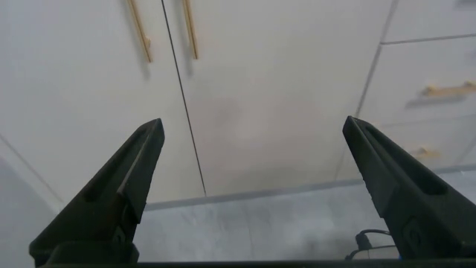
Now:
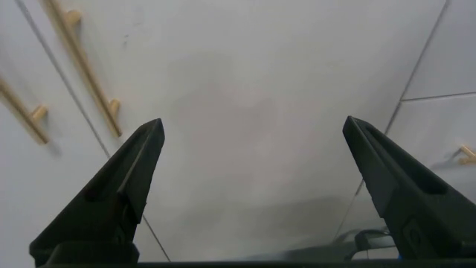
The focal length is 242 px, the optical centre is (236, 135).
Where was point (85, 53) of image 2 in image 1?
out of view
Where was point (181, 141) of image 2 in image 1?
[230, 61]
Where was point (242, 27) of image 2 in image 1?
out of view
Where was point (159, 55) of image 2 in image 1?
out of view
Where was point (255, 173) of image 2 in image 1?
[274, 93]
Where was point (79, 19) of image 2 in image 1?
out of view
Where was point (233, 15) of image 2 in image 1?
out of view
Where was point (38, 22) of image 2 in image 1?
out of view
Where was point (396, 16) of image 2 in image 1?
out of view
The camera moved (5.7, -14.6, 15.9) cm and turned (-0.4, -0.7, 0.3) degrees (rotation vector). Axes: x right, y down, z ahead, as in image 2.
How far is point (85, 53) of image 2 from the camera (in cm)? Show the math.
Match in image 1: out of view, so can't triangulate
Depth ~ 20.2 cm
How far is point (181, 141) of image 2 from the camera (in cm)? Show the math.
Match in image 1: (230, 61)
Lens distortion: small
Corrected for the turn = (230, 61) rotated by (0.4, 0.7, -0.3) degrees = (233, 59)
Shift in y = 59 - 141 = -82 px
Pixels from centre = 59 - 135 = -76 px
Depth = (focal length * move down - pixels from centre * move ahead) / shift = (242 * (-14.6) - (-76) * 15.9) / (-82) = (-3533.2 - (-1208.4)) / (-82) = -2324.8 / (-82) = 28.4 cm
